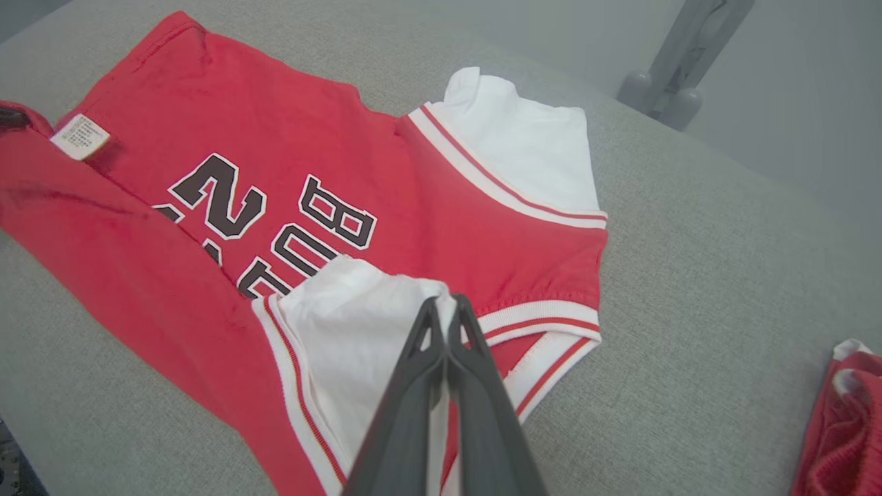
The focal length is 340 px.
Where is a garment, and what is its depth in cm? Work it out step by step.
Location: (289, 180)
Opposite edges: (168, 377), (466, 68)
Apparent size = √((466 - 168)² + (377 - 68)²) = 429 px
Actual size ≈ 27.5 cm
Distance = focal length · actual size / apparent size = 340 · 27.5 / 429 = 21.8 cm
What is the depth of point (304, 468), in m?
0.163
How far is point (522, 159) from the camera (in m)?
0.237
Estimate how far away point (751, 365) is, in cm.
18.7
